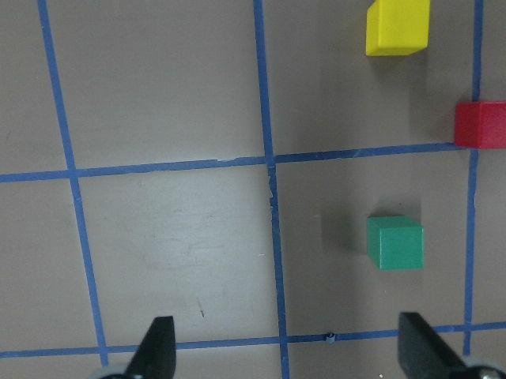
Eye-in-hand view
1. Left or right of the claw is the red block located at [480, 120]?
Hmm, right.
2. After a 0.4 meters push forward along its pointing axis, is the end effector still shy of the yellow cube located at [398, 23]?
No.
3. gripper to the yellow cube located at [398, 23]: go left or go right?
Right for the yellow cube located at [398, 23].
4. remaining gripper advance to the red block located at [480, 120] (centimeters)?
23.5 centimeters from the fingertips.
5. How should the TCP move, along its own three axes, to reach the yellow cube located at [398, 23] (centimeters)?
You'd move 12.7 centimeters to the right, 20.0 centimeters up and 22.7 centimeters forward.
